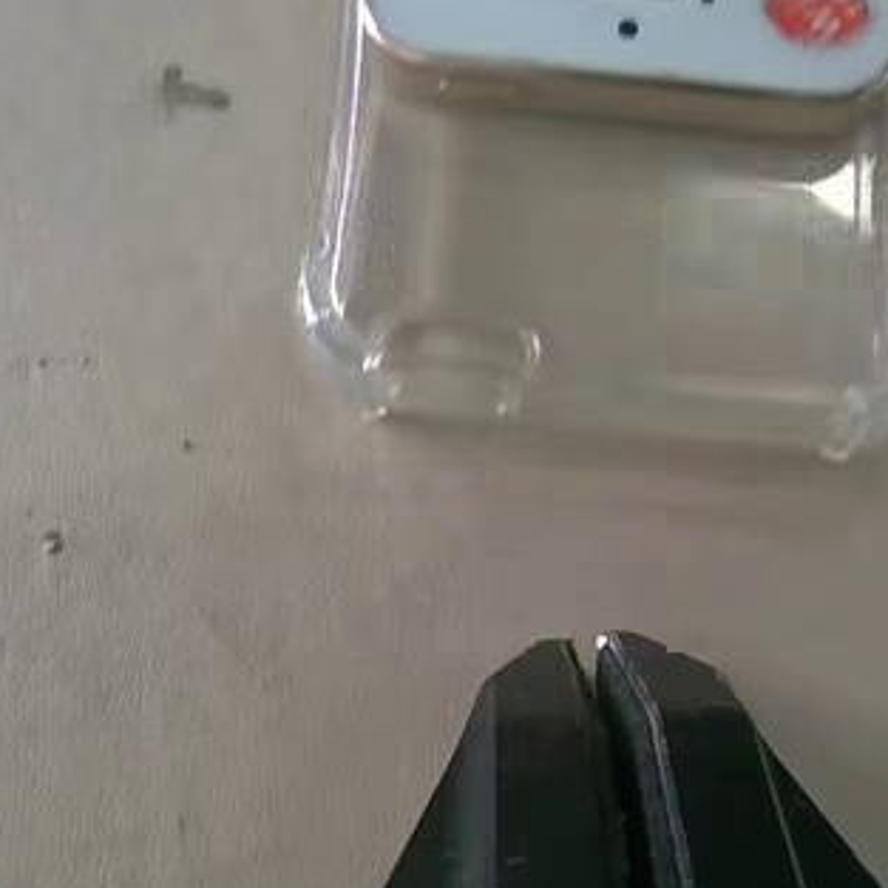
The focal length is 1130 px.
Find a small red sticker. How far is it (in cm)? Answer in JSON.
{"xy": [815, 9], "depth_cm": 11.3}
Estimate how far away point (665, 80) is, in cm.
11.3
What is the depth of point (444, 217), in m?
0.114
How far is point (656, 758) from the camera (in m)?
0.074
